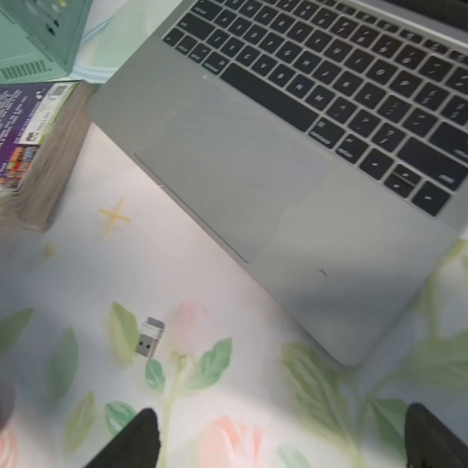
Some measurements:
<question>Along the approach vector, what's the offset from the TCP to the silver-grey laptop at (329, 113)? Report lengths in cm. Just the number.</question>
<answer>16.3</answer>
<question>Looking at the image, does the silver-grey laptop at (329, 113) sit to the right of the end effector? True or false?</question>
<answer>True</answer>
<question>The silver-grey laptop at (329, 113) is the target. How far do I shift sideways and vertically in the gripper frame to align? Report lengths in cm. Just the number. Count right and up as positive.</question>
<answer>[3.8, 7.5]</answer>
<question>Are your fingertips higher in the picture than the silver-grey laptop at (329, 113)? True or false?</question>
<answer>False</answer>
